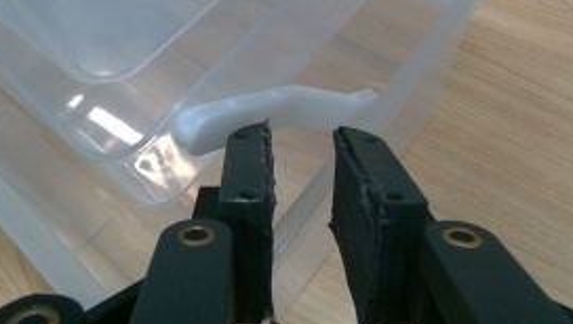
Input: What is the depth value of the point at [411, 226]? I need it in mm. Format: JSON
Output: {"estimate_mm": 76}
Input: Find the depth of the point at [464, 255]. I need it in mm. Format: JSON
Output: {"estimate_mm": 68}
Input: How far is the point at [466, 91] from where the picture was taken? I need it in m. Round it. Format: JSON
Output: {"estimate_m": 0.24}
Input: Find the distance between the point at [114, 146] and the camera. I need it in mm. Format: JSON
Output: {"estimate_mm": 236}
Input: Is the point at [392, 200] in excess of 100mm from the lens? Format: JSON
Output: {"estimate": false}
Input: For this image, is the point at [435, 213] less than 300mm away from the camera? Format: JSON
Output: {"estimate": true}
